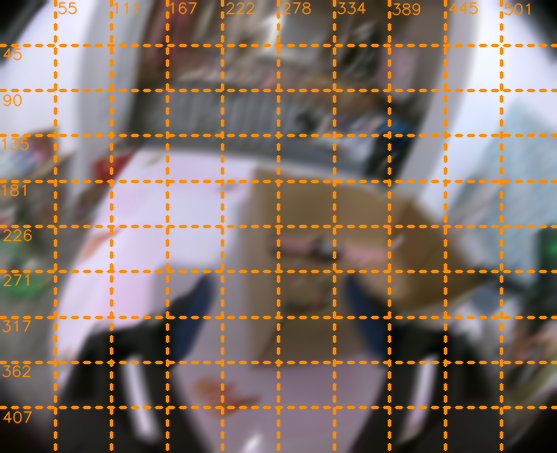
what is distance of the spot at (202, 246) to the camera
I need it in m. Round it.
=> 0.28 m
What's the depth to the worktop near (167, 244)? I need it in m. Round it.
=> 0.26 m
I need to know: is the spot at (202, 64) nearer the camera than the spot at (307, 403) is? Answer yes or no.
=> no
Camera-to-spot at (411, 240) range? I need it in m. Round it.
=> 0.34 m
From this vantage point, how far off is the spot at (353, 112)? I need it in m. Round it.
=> 2.15 m
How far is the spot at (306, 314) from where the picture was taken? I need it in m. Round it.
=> 0.24 m
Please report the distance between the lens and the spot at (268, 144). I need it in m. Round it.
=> 2.27 m
